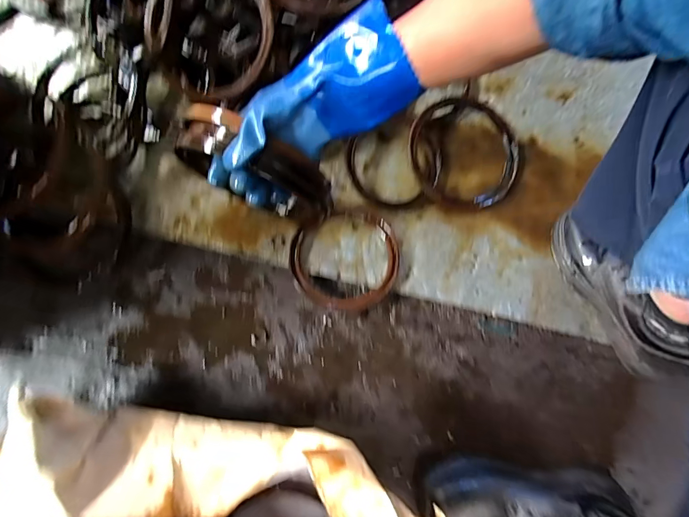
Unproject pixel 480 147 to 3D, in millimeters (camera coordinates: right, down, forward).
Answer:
(235, -192, 635)

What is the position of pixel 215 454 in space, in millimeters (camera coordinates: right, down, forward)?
(-149, 225, 423)

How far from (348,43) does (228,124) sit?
14.4 cm

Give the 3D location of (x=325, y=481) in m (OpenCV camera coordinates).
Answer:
(-0.019, 0.221, 0.363)

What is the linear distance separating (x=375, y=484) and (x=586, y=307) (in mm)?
420

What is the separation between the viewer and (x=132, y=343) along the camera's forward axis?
1.758ft

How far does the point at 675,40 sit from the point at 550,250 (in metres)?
0.395

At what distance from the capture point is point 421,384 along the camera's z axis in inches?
20.93

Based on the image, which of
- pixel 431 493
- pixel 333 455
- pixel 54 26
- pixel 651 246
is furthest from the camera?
pixel 54 26

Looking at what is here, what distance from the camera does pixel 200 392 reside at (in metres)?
0.526

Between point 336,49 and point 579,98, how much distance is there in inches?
20.72

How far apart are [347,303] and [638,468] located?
474 millimetres

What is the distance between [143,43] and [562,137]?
0.724 meters

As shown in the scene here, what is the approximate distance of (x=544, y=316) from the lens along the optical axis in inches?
21.58

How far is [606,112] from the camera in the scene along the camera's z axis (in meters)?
0.646

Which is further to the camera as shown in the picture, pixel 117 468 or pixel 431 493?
pixel 431 493

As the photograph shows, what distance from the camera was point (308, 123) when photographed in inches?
14.39

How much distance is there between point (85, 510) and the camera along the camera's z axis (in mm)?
377

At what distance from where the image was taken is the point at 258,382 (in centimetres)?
52.9

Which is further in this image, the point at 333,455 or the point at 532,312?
the point at 532,312

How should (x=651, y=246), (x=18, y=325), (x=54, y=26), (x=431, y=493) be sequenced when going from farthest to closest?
(x=54, y=26) > (x=18, y=325) > (x=431, y=493) > (x=651, y=246)

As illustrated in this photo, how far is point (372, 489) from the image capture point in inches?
14.40
